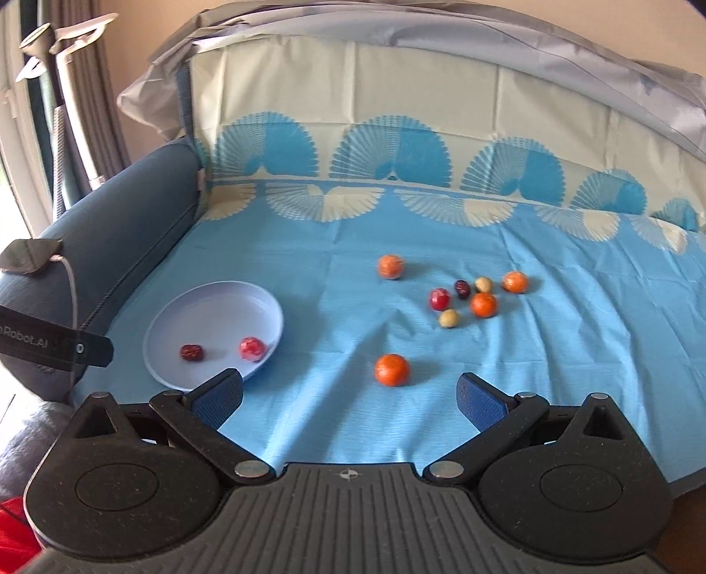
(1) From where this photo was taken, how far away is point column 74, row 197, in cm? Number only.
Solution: 69.6
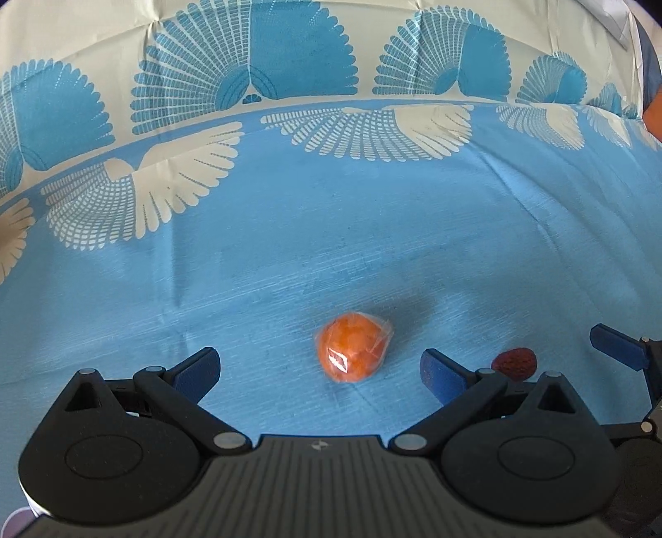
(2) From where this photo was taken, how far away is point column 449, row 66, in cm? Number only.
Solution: 33.3
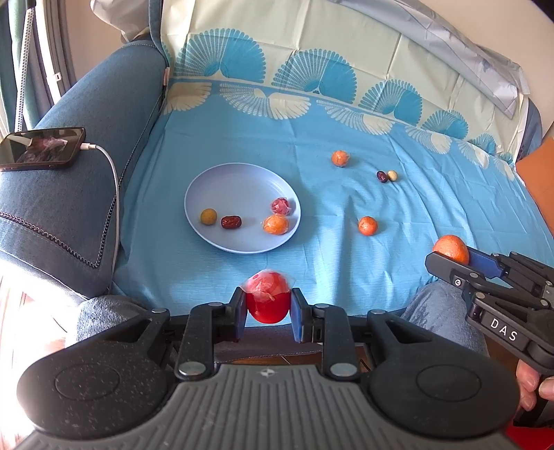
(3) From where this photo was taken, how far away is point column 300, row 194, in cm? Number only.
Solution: 49.2
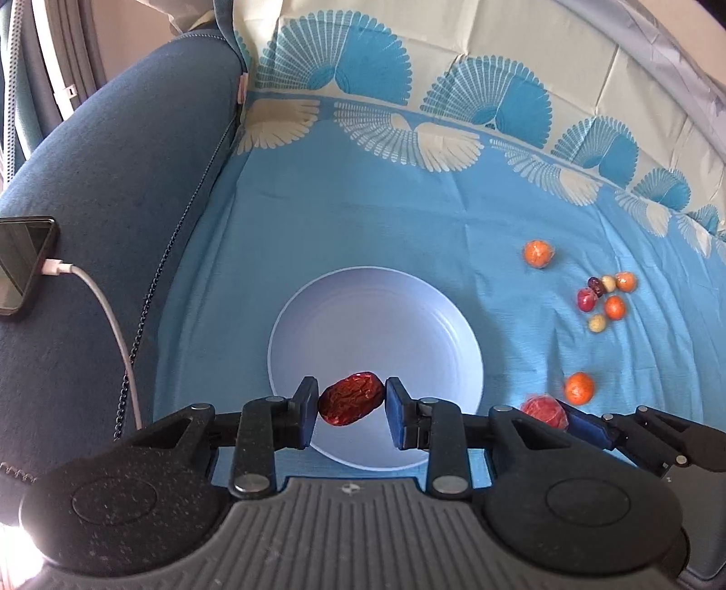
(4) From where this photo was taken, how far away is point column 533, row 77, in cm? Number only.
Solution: 44.4
